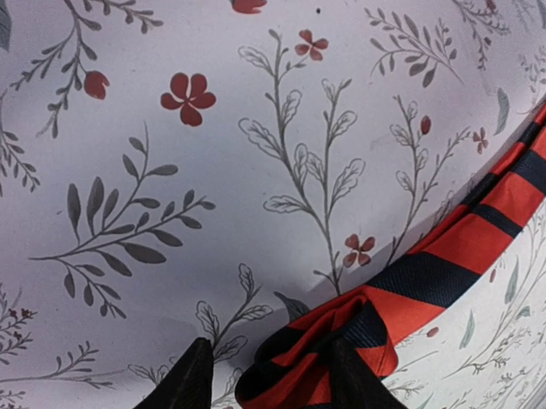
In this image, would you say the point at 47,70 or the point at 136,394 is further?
the point at 136,394

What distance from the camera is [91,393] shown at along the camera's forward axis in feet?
0.290

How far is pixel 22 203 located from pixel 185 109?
65mm

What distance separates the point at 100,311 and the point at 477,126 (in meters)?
0.176

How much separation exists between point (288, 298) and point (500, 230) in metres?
0.103

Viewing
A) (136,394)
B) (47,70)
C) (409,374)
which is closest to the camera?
(47,70)

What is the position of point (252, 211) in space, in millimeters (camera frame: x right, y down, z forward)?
(-6, 2, 95)

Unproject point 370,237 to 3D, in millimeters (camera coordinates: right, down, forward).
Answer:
(36, 12, 107)

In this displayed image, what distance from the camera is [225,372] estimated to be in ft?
0.329

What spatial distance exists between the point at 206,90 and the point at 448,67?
10.5 cm

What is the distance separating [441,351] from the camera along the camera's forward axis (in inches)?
5.07

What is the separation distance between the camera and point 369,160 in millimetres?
102

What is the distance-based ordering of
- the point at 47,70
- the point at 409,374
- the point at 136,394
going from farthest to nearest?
1. the point at 409,374
2. the point at 136,394
3. the point at 47,70

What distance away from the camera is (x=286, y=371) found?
87mm

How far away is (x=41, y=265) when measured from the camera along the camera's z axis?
0.260 ft

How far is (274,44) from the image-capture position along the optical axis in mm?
89

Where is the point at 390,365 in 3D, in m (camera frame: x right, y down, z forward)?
(0.045, 0.062, 0.096)

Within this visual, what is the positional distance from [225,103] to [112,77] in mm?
38

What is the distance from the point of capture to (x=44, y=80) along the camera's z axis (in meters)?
0.072

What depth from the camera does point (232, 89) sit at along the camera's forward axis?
8.8cm
